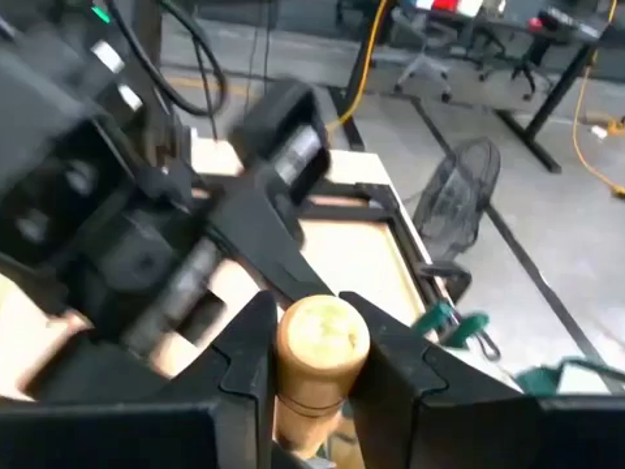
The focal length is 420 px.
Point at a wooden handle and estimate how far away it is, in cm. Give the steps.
Pixel: (323, 340)
Opposite edges: (279, 360), (348, 390)
Size in the image = sqrt((348 - 279)^2 + (390 - 360)^2) = 75 px
True size: about 1.5 cm
Distance = focal length * true size / size in the image = 420 * 1.5 / 75 = 8.4 cm
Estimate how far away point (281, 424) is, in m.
0.099
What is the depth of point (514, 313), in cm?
177.6
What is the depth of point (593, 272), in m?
2.073
